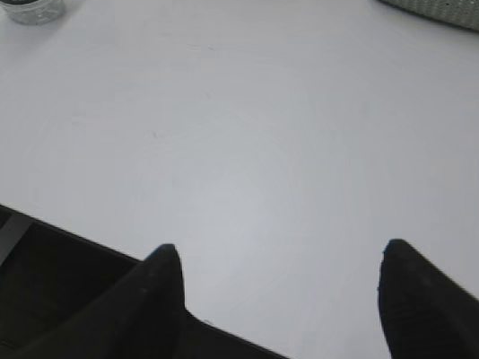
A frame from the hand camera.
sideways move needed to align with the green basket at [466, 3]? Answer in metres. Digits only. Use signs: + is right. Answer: 0.178
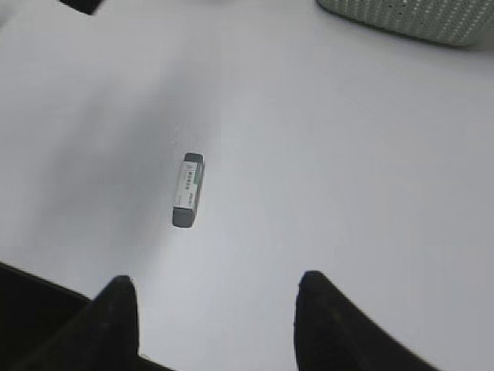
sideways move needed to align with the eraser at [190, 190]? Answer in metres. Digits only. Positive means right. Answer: -0.017
